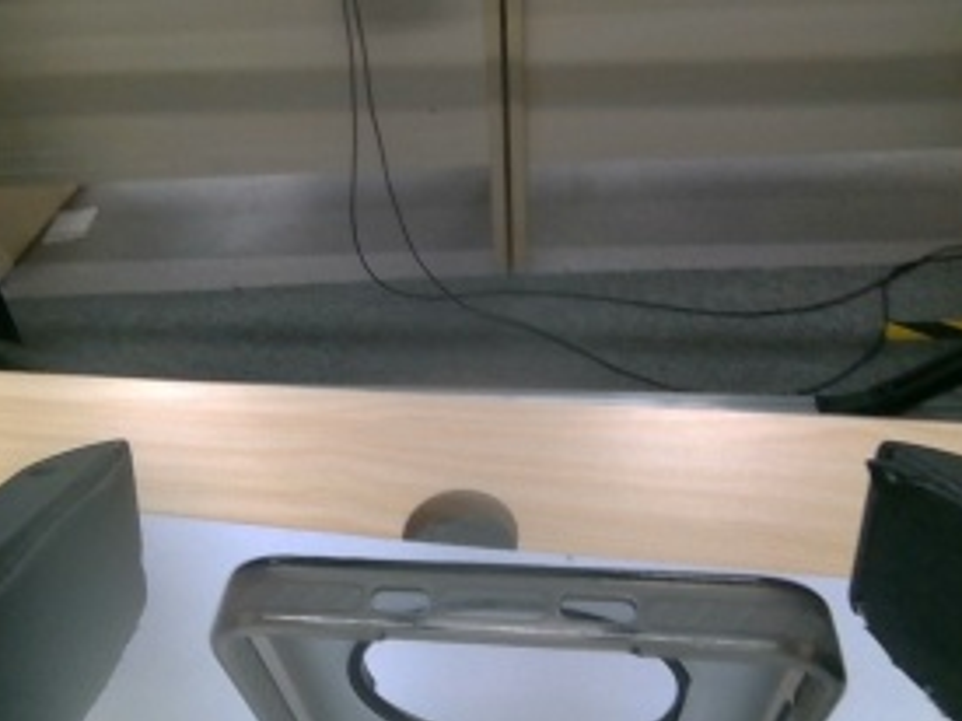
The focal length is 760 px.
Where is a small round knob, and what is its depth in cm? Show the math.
Position in the image: (456, 516)
Edges: (407, 519), (512, 519)
Apparent size = 512 - 407 = 105 px
Real size ≈ 4.7 cm
Distance from the camera = focal length * real size / apparent size = 760 * 4.7 / 105 = 34.0 cm
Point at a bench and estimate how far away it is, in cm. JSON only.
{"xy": [355, 453], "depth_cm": 36.5}
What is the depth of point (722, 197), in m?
1.710
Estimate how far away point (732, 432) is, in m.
0.350
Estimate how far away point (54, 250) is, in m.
1.865
